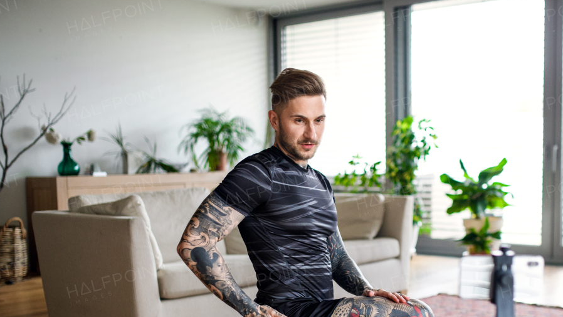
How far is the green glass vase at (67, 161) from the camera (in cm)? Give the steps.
Edges: (66, 141), (66, 175)
Actual span: about 30.1 cm
Span in the image = 175 - 141 = 34 px
Focal length: about 640 px
Depth = focal length * actual span / span in the image = 640 * 30.1 / 34 = 566.6 cm
